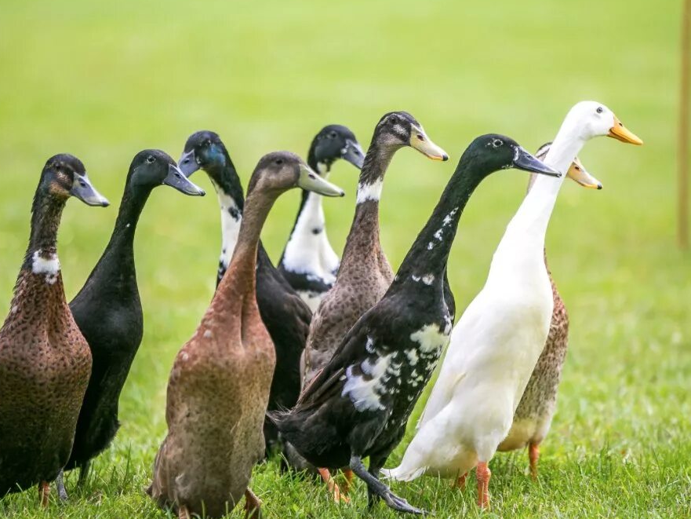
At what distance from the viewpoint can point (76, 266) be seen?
67.0 ft

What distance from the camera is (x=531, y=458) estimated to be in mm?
10572

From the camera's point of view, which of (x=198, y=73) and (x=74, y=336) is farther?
(x=198, y=73)

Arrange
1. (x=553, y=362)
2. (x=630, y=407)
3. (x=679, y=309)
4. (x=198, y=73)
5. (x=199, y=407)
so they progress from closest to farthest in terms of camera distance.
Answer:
(x=199, y=407), (x=553, y=362), (x=630, y=407), (x=679, y=309), (x=198, y=73)

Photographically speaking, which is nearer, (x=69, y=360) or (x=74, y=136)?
(x=69, y=360)

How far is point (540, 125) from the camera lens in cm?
3334

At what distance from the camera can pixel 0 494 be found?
918 cm

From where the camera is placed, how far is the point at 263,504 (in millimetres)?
9416

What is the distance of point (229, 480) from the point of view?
828cm

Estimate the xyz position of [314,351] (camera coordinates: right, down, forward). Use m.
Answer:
(-0.14, 0.41, 10.04)

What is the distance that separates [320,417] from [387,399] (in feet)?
1.08

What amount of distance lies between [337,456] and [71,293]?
29.3 ft

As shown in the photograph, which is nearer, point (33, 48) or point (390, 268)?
point (390, 268)

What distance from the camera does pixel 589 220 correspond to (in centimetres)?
2568

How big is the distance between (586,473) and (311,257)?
7.38 ft

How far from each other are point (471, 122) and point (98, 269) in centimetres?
2435

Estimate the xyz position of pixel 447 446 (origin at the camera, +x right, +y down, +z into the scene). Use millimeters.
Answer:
(423, 775, 9359)

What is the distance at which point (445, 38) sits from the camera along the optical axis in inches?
1852

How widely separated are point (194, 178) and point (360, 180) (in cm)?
1271

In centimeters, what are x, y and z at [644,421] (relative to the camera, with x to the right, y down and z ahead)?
(164, 89, 1239)

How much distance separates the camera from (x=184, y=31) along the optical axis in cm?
4844

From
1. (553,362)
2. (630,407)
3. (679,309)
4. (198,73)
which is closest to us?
(553,362)

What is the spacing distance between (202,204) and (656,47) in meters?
19.8
